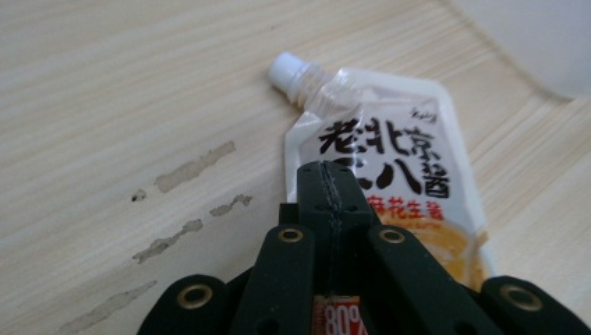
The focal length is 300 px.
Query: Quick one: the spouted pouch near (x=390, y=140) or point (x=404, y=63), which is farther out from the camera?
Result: point (x=404, y=63)
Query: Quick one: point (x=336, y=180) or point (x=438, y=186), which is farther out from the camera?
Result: point (x=438, y=186)
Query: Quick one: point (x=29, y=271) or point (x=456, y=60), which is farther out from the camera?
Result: point (x=456, y=60)
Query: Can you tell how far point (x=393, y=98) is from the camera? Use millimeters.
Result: roughly 155 mm
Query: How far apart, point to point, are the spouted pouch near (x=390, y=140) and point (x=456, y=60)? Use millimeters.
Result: roughly 87 mm
